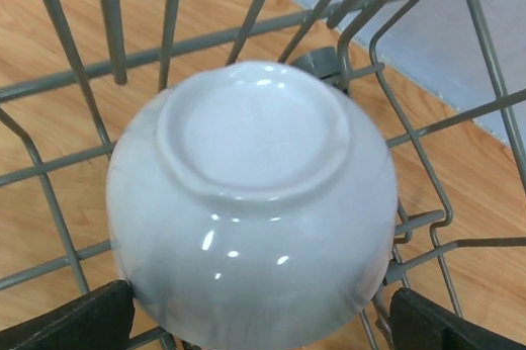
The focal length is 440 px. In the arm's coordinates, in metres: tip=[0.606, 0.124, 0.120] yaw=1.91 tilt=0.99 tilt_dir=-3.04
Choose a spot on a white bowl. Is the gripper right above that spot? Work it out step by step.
White bowl: at (252, 202)
Spot straight below the gripper: (259, 292)
Gap right in the image ≈ -0.014 m
Gap up in the image ≈ 0.024 m
Image right, in the arm's axes = (cos(yaw), sin(yaw)) = (cos(1.91), sin(1.91)) = (-0.333, 0.943)
Image up, in the arm's axes = (-sin(yaw), cos(yaw)) = (-0.943, -0.333)
Move = gap right · image right + gap up · image up = -0.014 · (-0.333, 0.943) + 0.024 · (-0.943, -0.333) = (-0.018, -0.021) m
Target = tip + move = (0.606, 0.124) + (-0.018, -0.021) = (0.588, 0.103) m
Length of the move = √((-0.018)² + (-0.021)²) = 0.028 m
Lined up (within 0.02 m)? 0.028 ≥ 0.02, so no
